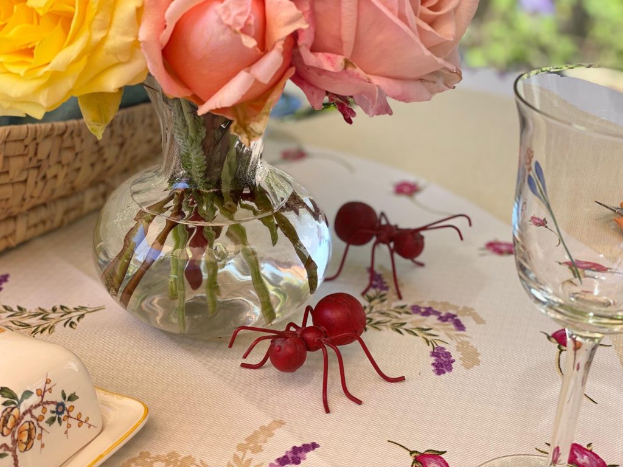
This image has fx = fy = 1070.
- How far away from the viewer does the red ant sculpture at <316, 337> sit? In centimeters, please. No need to be exact.
- The camera is 57 centimeters from the red ant sculpture at <316, 337>.
- How much greater is the camera distance to the point at <506, 303> than to the point at <317, 343>? In centimeters, please. No need to be exact.
- 9 centimeters.
- Between the point at <114, 45> and the point at <408, 359>, which is at greater depth?
- The point at <408, 359>, it's more distant.
- Measure how far the glass vase at <209, 231> and the red ant sculpture at <316, 337> are from each other. In centimeters, please. No need to be exact.
- roughly 8 centimeters
- Work out how far the glass vase at <209, 231> is from the camera's viewpoint. In centimeters, please. No need to be exact.
- I'd estimate 56 centimeters.
